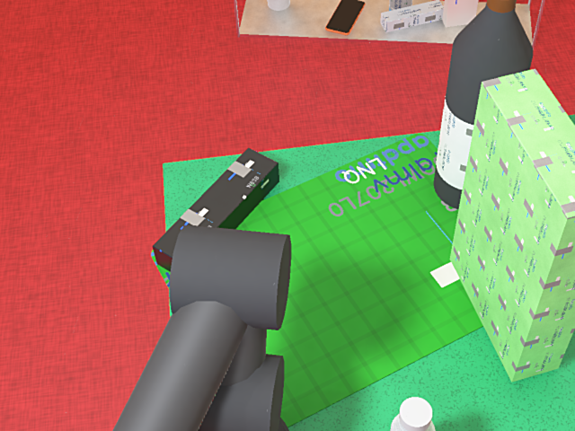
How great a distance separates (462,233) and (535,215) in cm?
21.2

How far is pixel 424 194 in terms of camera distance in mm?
1153

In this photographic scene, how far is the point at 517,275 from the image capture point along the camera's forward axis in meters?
0.887

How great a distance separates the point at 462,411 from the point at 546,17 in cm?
192.7

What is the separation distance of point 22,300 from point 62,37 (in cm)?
93.6

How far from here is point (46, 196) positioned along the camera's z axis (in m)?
2.268

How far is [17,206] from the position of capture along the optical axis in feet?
7.387

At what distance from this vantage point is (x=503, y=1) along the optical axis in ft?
2.976

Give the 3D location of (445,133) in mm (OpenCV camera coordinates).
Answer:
(189, -99, 1063)

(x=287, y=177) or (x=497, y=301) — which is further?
(x=287, y=177)

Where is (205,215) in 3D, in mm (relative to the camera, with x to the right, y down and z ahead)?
(-102, -1, 1096)

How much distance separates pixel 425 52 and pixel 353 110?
0.314m

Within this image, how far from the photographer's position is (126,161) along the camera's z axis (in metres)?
2.332

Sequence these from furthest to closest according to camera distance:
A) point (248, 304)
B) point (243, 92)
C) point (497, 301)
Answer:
point (243, 92) > point (497, 301) > point (248, 304)

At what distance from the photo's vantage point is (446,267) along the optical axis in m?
1.081

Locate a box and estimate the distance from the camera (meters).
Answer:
(520,223), 0.848 meters

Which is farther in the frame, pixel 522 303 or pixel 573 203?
pixel 522 303

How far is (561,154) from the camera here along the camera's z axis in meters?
0.792
